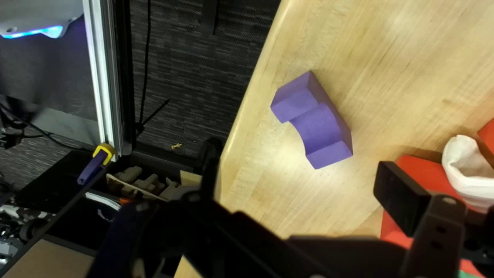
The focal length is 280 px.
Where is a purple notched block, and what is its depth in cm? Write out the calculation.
Location: (316, 119)
Endpoints: (287, 84), (337, 162)
Span in pixels = sqrt((337 - 287)^2 + (162 - 84)^2) = 93 px
Actual span: about 8.2 cm
Distance from the camera = focal length * actual span / span in pixels = 280 * 8.2 / 93 = 24.7 cm
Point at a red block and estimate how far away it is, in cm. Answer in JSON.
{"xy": [424, 174], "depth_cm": 24.9}
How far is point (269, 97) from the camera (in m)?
0.279
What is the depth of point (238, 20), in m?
1.206
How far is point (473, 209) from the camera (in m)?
0.242
